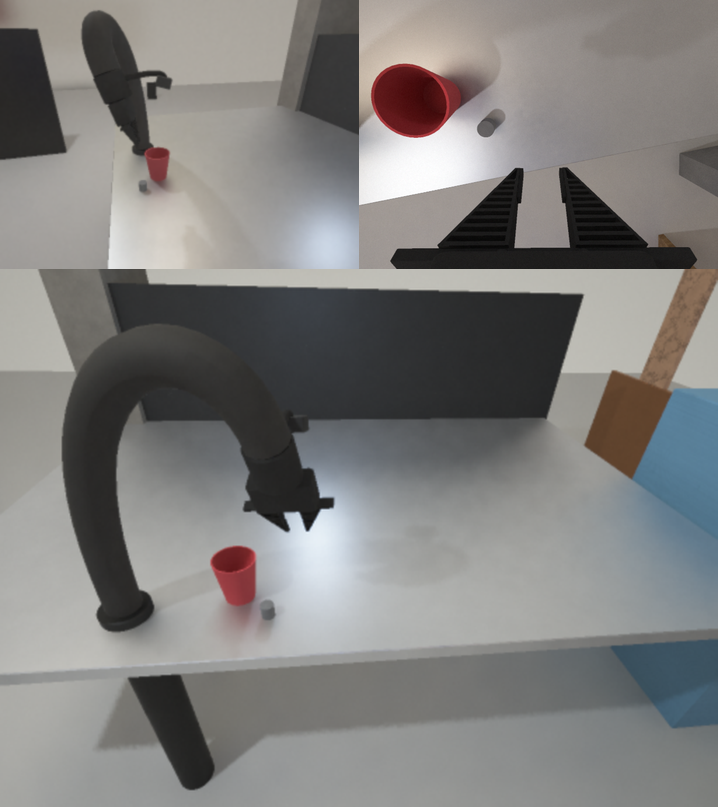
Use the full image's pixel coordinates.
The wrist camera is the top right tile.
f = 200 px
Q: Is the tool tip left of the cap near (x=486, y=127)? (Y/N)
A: N.
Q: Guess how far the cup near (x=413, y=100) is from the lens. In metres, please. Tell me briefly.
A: The cup near (x=413, y=100) sits about 0.278 m away.
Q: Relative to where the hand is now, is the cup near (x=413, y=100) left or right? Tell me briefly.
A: Looks like left.
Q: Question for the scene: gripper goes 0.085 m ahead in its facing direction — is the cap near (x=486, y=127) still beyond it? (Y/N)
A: Y.
